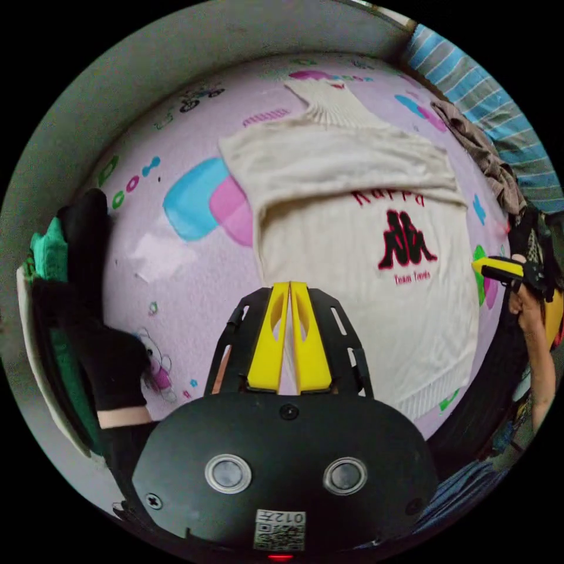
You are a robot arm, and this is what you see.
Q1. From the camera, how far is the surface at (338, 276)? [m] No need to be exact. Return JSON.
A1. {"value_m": 0.18}

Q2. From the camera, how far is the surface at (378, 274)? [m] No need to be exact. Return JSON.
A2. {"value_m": 0.18}

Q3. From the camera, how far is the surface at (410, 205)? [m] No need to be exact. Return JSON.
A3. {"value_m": 0.18}

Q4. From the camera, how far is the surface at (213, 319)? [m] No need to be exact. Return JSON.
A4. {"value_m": 0.18}

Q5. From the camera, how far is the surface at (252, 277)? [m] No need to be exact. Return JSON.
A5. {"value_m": 0.18}

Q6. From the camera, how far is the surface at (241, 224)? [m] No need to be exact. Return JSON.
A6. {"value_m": 0.18}

